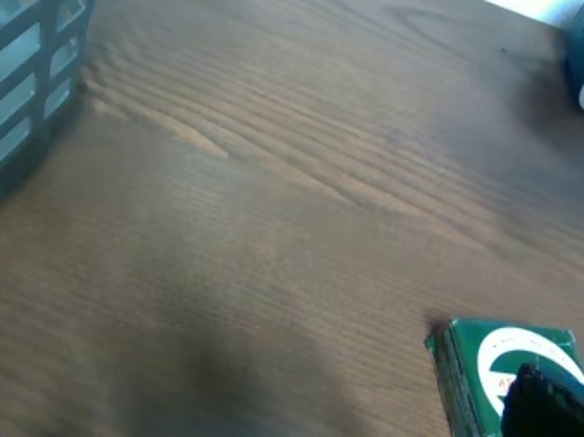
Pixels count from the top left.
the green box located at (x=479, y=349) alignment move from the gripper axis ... Right by 10.9 cm / down by 9.7 cm
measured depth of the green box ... 24.6 cm
